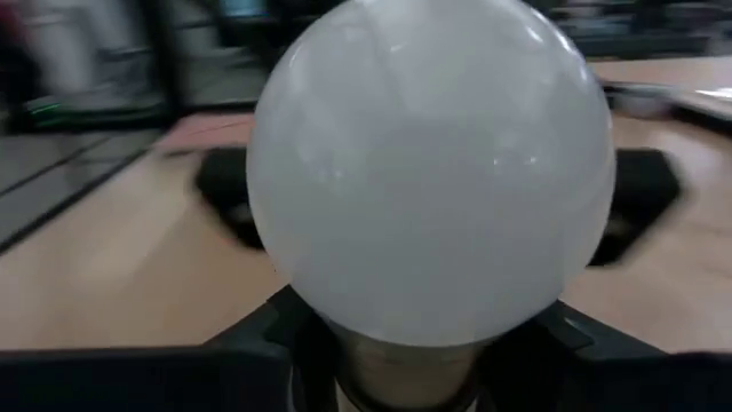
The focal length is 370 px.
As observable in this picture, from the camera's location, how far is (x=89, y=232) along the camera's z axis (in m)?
0.30

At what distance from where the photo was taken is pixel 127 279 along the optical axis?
25.0 cm

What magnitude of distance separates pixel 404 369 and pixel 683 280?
0.24 m

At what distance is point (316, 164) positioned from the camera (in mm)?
62

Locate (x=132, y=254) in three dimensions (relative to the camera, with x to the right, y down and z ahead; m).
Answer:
(-0.175, 0.035, 0.276)

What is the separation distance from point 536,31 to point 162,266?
0.27 meters

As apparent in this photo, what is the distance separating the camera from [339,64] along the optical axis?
0.06 meters

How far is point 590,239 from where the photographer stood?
0.07 meters

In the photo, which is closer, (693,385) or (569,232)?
(693,385)

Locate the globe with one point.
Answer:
(430, 183)

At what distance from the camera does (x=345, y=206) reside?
0.06m

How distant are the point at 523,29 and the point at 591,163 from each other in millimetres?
25

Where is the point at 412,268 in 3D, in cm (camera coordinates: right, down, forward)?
(0.7, 1.0, 6.1)

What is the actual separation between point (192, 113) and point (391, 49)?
0.56 meters

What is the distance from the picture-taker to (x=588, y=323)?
6.7cm

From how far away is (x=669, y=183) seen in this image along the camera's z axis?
0.13 meters

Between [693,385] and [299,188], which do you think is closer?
[693,385]

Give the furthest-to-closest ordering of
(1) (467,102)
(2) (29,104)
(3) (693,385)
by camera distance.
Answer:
(2) (29,104), (1) (467,102), (3) (693,385)
